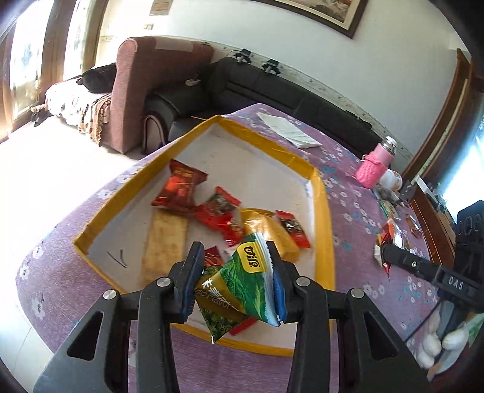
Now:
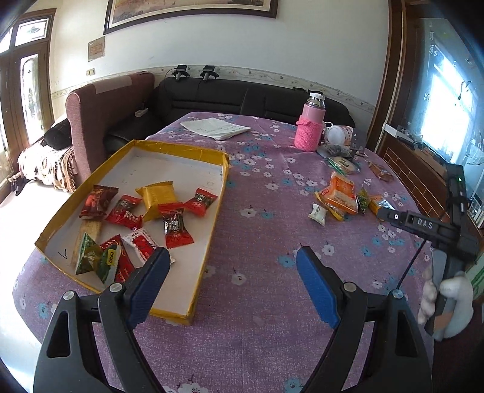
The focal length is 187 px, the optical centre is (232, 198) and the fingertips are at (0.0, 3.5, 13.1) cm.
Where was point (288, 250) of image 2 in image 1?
[361, 285]
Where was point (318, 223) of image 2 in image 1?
[378, 264]
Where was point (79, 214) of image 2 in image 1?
[151, 200]
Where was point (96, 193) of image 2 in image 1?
[184, 175]
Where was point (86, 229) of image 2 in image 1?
[165, 227]
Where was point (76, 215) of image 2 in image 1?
[143, 198]
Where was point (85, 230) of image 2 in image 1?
[163, 227]
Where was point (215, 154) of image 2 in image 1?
[305, 166]
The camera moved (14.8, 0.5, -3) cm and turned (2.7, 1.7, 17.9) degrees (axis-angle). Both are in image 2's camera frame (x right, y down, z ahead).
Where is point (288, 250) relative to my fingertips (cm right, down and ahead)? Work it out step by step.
In image 1: (361, 285)
Lens distortion: too large to triangulate
Depth by eye ~ 24.7 cm
Right of the camera ~ 7.9 cm
Down from the camera ~ 7.3 cm
From the fingertips = (right, down, depth) - fingertips = (7.9, 7.3, 24.7) - (0.0, 3.5, 13.1) = (7.9, 3.8, 11.6) cm
Between the fingers? no
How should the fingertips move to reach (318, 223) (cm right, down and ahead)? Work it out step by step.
In image 1: (378, 264)
Lens distortion: too large to triangulate
Depth by eye ~ 29.4 cm
Right of the camera ~ 14.6 cm
Down from the camera ~ 4.3 cm
From the fingertips = (right, down, depth) - fingertips = (14.6, 4.3, 29.4) - (0.0, 3.5, 13.1) = (14.6, 0.8, 16.3) cm
Between the fingers? no
